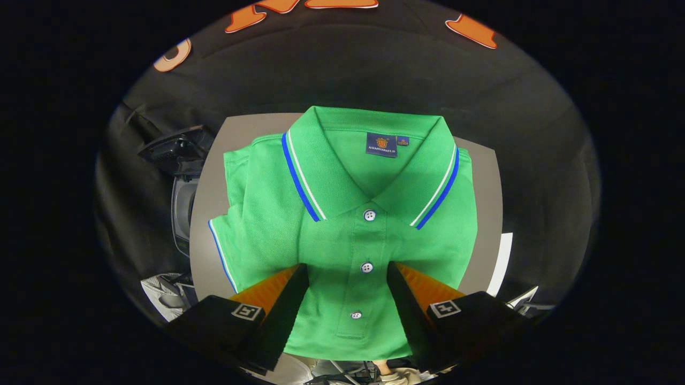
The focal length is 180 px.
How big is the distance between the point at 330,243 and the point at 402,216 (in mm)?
71

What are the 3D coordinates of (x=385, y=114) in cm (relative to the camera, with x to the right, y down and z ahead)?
(4.5, -11.8, 18.6)

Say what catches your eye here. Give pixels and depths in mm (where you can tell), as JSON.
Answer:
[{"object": "grey table", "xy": [211, 176], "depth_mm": 197}, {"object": "dark machine", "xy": [179, 161]}, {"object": "white sheet", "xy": [504, 261]}, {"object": "shirt", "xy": [342, 224], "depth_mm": 157}]

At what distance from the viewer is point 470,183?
0.167 m

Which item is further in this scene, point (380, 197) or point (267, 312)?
point (380, 197)

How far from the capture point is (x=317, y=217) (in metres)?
0.155

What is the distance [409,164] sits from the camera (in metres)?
0.168

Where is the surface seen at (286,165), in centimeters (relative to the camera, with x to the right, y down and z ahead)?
(-6.3, -4.1, 17.1)

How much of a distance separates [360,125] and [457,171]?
0.407 feet

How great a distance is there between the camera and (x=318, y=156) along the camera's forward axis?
0.164 metres

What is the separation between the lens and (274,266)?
5.69 inches

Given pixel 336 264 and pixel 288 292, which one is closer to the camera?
pixel 288 292

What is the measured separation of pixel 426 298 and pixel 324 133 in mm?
197

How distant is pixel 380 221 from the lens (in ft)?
0.516

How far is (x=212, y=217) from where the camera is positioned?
0.187m

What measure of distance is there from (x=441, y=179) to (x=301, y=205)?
0.141 m

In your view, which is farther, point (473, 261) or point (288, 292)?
point (473, 261)

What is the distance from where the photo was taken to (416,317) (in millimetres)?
69
